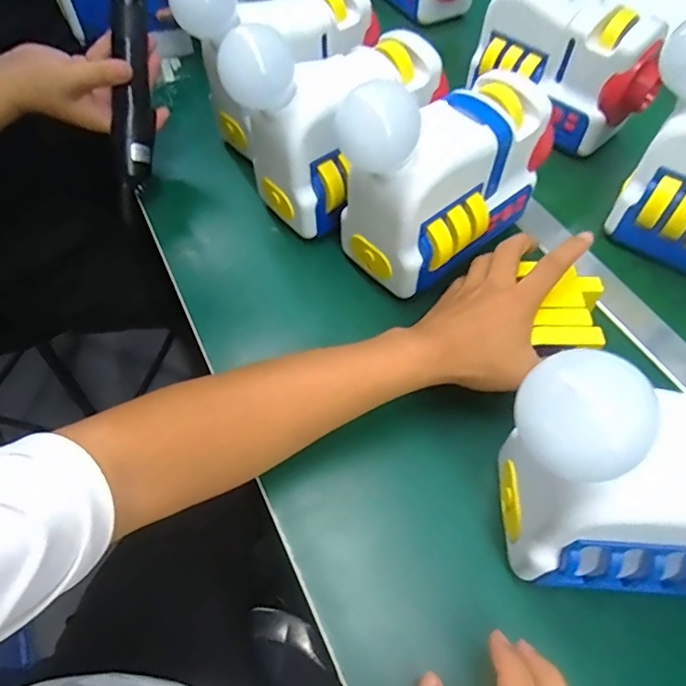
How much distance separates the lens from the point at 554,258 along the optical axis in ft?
1.333

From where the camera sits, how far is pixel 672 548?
0.284 meters

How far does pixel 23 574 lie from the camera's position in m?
0.257

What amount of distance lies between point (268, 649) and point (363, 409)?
0.399 metres

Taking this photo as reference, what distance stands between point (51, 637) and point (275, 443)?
0.385 meters

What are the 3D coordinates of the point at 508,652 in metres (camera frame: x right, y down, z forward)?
(0.088, 0.165, 0.272)

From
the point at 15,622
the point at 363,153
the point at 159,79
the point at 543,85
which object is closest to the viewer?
the point at 15,622

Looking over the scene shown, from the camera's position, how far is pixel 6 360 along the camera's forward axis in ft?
2.755

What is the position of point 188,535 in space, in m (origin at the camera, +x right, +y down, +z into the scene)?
(-0.186, 0.233, 0.618)

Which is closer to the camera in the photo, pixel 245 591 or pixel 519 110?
pixel 519 110

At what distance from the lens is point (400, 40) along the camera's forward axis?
0.479 meters

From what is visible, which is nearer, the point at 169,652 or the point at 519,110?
the point at 519,110

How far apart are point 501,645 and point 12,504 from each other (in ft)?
0.885

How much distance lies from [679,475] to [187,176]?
555 millimetres

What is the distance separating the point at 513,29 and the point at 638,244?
0.952 feet

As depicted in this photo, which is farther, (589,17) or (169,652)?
(169,652)

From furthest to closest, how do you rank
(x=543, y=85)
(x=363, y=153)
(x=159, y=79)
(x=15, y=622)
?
(x=159, y=79) → (x=543, y=85) → (x=363, y=153) → (x=15, y=622)

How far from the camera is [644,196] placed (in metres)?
0.474

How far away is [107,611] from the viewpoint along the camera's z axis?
1.887 ft

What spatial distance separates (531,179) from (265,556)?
1.729ft

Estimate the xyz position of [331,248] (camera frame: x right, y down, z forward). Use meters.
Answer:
(-0.013, -0.103, 0.559)

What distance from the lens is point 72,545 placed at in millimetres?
285

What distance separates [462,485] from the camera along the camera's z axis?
1.337 feet
